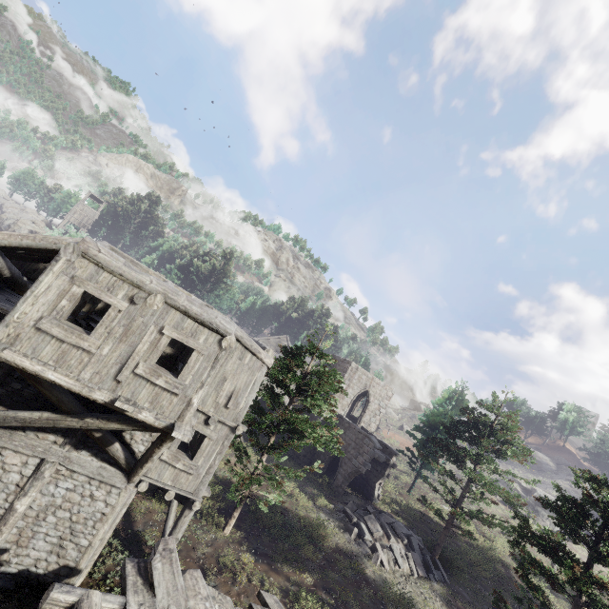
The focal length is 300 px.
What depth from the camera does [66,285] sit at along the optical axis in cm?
738

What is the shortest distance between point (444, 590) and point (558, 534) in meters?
9.85

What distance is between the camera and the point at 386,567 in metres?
15.9

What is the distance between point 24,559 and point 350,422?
66.5 ft

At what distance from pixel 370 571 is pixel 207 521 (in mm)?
8491

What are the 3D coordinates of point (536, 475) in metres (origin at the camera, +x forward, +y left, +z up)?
(62.59, -47.63, -35.11)

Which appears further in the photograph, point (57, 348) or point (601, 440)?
point (601, 440)

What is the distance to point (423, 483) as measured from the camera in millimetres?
32531

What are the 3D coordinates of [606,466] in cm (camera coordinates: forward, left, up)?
(6219, -6170, -3313)

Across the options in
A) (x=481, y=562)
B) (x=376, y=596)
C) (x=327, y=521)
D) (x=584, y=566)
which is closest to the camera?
(x=584, y=566)

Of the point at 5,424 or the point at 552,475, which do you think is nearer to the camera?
the point at 5,424

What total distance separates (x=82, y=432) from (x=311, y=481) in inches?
742

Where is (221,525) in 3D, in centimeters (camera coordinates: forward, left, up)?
(1421, 389, -1033)

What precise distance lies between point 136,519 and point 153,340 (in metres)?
9.86

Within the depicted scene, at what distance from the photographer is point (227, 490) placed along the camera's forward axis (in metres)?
17.5

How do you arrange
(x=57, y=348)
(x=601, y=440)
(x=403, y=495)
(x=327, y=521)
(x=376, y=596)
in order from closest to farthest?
(x=57, y=348)
(x=376, y=596)
(x=327, y=521)
(x=403, y=495)
(x=601, y=440)

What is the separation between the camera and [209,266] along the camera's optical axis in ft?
171

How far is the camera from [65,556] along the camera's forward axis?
9.11 meters

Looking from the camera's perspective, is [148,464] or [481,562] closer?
[148,464]

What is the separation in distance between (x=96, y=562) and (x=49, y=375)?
7.67 m

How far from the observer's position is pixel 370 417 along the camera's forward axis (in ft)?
94.3

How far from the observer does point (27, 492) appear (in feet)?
28.4

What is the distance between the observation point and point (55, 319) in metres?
7.26
